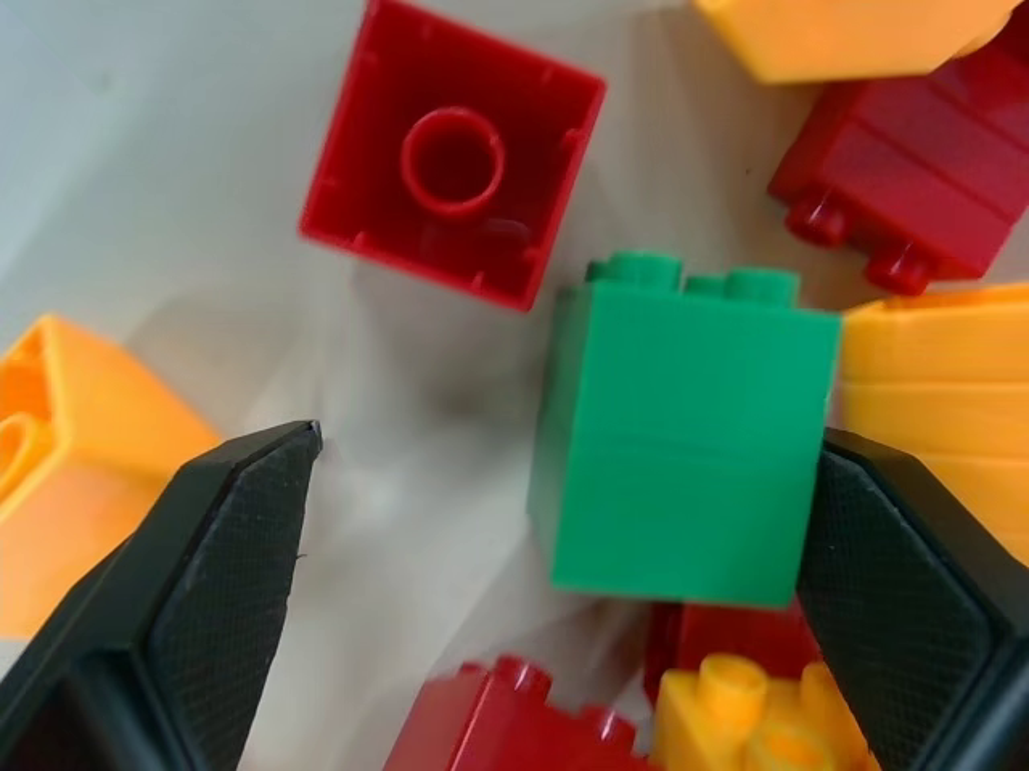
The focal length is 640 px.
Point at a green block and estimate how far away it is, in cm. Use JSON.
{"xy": [680, 426], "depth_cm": 8.2}
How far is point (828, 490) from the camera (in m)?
0.08
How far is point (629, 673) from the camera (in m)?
0.12
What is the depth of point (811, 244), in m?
0.11
